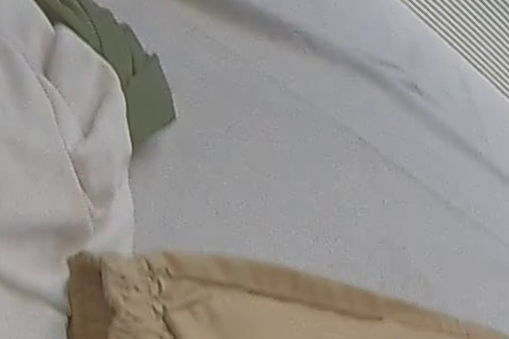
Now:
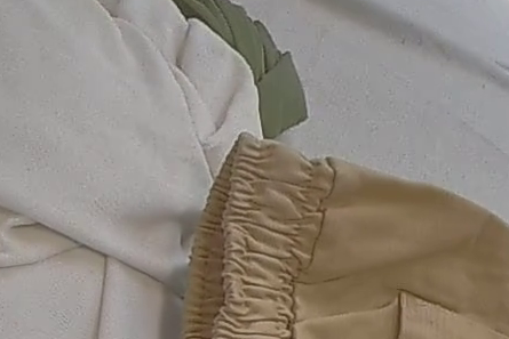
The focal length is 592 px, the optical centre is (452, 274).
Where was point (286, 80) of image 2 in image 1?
[154, 83]
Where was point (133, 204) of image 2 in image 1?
[6, 220]
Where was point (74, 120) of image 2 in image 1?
out of view
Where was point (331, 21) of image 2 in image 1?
[201, 20]
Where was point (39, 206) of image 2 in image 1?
out of view
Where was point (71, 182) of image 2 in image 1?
out of view
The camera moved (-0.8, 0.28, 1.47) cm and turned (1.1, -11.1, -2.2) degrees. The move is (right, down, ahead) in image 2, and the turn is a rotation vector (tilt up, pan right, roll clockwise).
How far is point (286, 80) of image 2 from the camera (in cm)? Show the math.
Match in image 1: (154, 83)
Lens distortion: too large to triangulate
Estimated depth ~ 28.1 cm
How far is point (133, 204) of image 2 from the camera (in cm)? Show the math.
Match in image 1: (6, 220)
Lens distortion: too large to triangulate
Estimated depth ~ 16.2 cm
